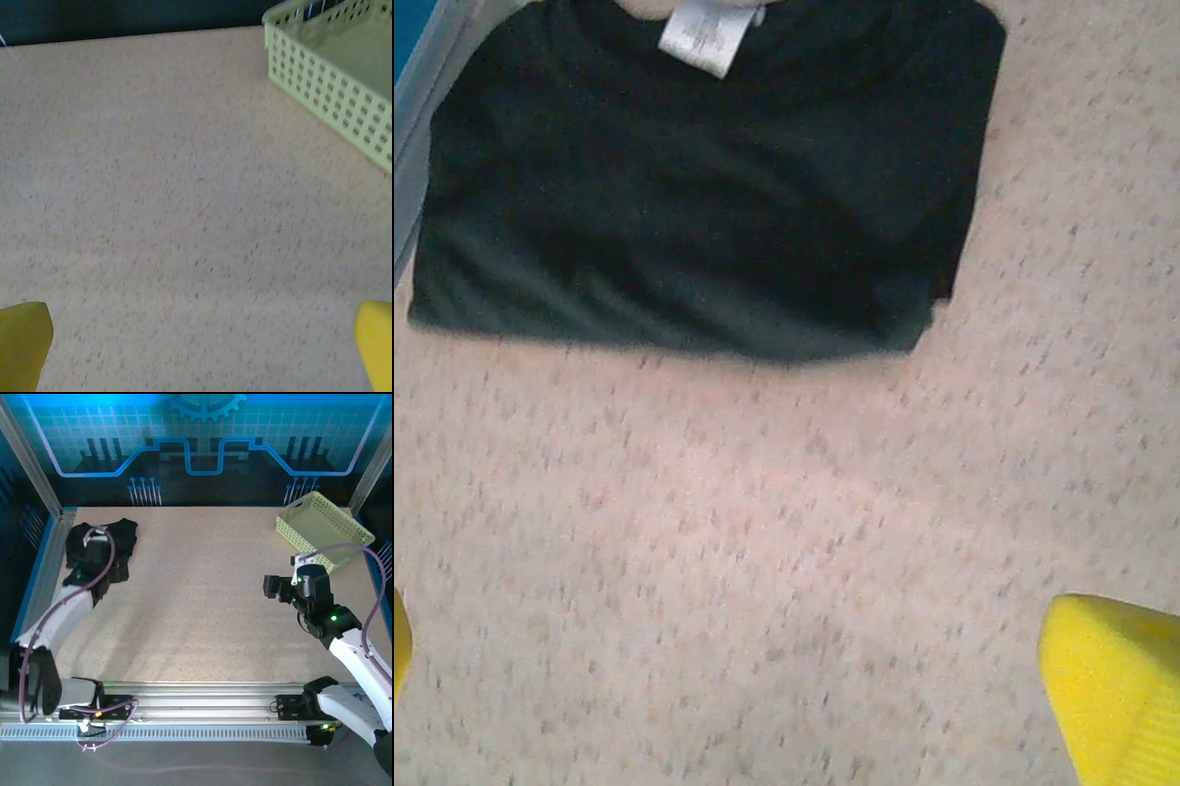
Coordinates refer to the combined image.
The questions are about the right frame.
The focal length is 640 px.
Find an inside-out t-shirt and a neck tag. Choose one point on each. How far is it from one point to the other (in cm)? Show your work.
Inside-out t-shirt: at (695, 199), depth ≈ 25.7 cm
Neck tag: at (712, 28), depth ≈ 25.8 cm
Offset across the image ≈ 7.1 cm
Depth offset = 25.8 − 25.7 = 0.1 cm
Straight-line distance = √(offset across the image² + depth offset²) = √(7.1² + 0.1²) = 7.1 cm
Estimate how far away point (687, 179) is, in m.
0.26
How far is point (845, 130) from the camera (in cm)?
25.5
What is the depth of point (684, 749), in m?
0.22
